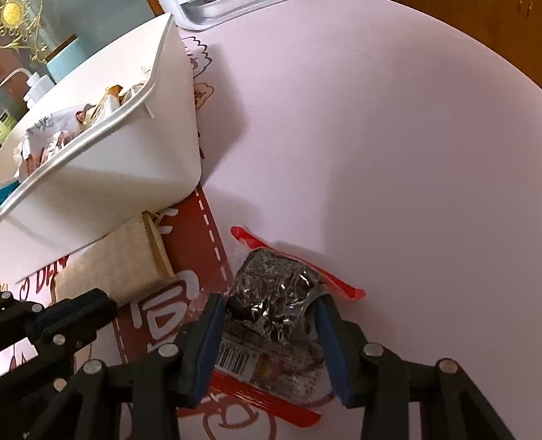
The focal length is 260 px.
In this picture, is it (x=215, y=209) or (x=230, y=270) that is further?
(x=215, y=209)

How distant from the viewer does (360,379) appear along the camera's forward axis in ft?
0.212

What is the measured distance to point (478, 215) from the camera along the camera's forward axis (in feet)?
0.402

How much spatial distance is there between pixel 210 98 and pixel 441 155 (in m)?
0.207

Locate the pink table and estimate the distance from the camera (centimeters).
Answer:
(397, 151), 15.6 centimeters

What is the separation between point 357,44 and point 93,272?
0.334 meters

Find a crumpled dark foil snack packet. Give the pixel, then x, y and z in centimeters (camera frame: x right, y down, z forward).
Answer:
(269,300), at (-0.1, 3.4, 10.8)

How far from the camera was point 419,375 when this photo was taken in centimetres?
6.4

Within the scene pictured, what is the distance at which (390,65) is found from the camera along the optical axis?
0.676ft

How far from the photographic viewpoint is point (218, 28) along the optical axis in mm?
360

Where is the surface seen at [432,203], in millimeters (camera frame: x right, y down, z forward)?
(96, -11, 134)

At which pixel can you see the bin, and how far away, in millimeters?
(118, 185), 136 millimeters

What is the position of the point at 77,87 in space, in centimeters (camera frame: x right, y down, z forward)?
(-25.5, -18.0, 24.4)

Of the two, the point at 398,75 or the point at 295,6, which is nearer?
the point at 398,75

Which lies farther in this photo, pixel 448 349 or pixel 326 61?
pixel 326 61

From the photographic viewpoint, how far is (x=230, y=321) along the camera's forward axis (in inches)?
4.92

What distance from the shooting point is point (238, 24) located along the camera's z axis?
34.4 cm

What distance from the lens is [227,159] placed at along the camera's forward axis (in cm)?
18.4

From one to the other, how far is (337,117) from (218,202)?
108 millimetres

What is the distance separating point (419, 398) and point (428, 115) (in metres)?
0.191
